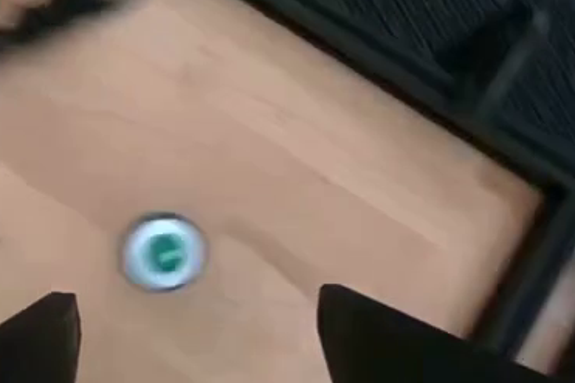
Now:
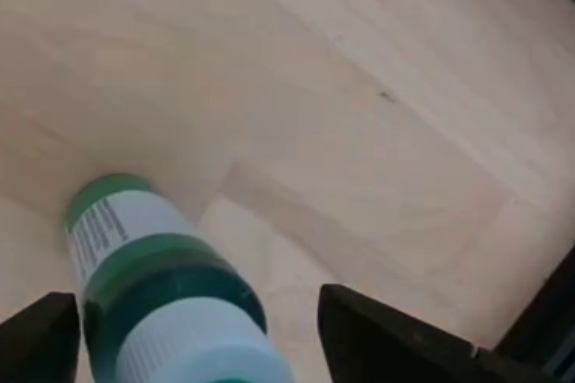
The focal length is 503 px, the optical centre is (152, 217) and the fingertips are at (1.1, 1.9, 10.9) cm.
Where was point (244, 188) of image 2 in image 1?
[239, 230]
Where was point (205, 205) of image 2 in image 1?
[217, 240]
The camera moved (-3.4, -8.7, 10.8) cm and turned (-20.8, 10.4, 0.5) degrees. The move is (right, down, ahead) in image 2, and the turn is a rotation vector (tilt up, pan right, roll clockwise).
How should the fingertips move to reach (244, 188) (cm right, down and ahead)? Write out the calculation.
Match in image 1: (239, 230)
Lens distortion: small
With the camera's turn undone = (239, 230) rotated by (20.8, -10.4, -0.5) degrees = (147, 41)
Parallax in y = 41 − 188 = -147 px
Pixels from centre = 41 − 217 = -176 px
Depth = (focal length × move down − pixels from centre × move ahead) ÷ parallax = (503 × (-8.7) − (-176) × 10.8) ÷ (-147) = (-4376.1 − (-1900.8)) ÷ (-147) = -2475.3 ÷ (-147) = 16.8 cm
Right of the camera = (x − centre x) × depth ÷ focal length = (244 − 152) × 16.8 ÷ 503 = 3.1 cm
Down from the camera = (y − centre y) × depth ÷ focal length = (188 − 217) × 16.8 ÷ 503 = -1.0 cm
From the fingertips = (right, down, depth) − fingertips = (3.1, -1.0, 16.8) − (1.1, 1.9, 10.9) = (2.0, -2.9, 5.9) cm
Between the fingers? no
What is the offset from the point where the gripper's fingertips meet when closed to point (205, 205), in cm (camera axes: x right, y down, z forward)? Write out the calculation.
Match in image 1: (217, 240)
Lens distortion: small
With the camera's turn undone = (217, 240) rotated by (20.8, -10.4, -0.5) degrees = (125, 52)
Parallax in y = 52 − 205 = -153 px
Pixels from centre = 52 − 217 = -165 px
Depth = (focal length × move down − pixels from centre × move ahead) ÷ parallax = (503 × (-8.7) − (-165) × 10.8) ÷ (-153) = (-4376.1 − (-1782)) ÷ (-153) = -2594.1 ÷ (-153) = 17.0 cm
Right of the camera = (x − centre x) × depth ÷ focal length = (205 − 152) × 17.0 ÷ 503 = 1.8 cm
Down from the camera = (y − centre y) × depth ÷ focal length = (205 − 217) × 17.0 ÷ 503 = -0.4 cm
From the fingertips = (right, down, depth) − fingertips = (1.8, -0.4, 17.0) − (1.1, 1.9, 10.9) = (0.7, -2.3, 6.1) cm
Between the fingers? no
